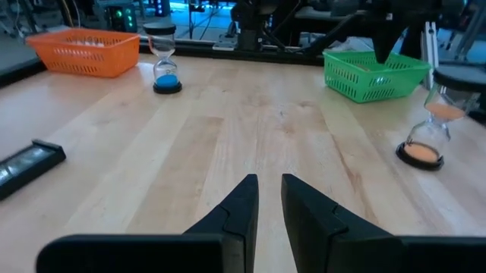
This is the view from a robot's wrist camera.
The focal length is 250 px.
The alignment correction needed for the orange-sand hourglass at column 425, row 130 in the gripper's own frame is 18.0 cm to the right and 2.4 cm down.
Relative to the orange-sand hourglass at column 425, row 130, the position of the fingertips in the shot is lower.
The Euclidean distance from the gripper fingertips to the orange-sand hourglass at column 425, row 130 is 23.5 cm.
